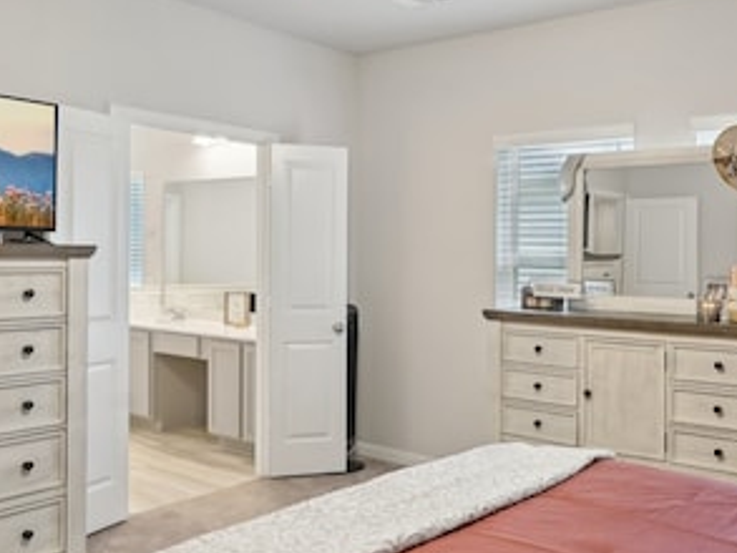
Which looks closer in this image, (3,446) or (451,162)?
(3,446)

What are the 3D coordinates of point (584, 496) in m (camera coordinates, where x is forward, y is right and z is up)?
(2.07, 0.59, -0.59)

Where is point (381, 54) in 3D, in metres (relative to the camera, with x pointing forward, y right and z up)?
(5.23, 0.10, 1.46)

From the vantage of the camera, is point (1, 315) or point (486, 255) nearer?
point (1, 315)

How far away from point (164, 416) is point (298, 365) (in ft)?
5.83

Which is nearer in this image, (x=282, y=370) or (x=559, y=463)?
(x=559, y=463)

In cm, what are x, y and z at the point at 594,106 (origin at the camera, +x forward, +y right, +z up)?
(417, 124, 93)

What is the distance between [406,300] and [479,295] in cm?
57

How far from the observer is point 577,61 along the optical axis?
4.24 m

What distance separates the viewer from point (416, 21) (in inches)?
178

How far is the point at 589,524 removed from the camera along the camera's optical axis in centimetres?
185

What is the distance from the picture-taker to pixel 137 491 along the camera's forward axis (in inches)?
186

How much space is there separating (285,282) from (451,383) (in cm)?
118

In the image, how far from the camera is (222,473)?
502 cm

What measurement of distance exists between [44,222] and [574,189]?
96.5 inches

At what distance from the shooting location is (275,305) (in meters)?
4.79

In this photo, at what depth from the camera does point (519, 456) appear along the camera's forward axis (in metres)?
2.42

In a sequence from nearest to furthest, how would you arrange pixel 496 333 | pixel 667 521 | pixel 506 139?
pixel 667 521 < pixel 496 333 < pixel 506 139

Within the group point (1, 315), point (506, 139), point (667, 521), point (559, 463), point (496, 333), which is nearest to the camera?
point (667, 521)

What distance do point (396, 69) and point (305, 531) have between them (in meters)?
3.86

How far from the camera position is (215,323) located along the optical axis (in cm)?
623

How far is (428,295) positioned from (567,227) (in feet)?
3.78

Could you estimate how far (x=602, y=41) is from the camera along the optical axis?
413 centimetres
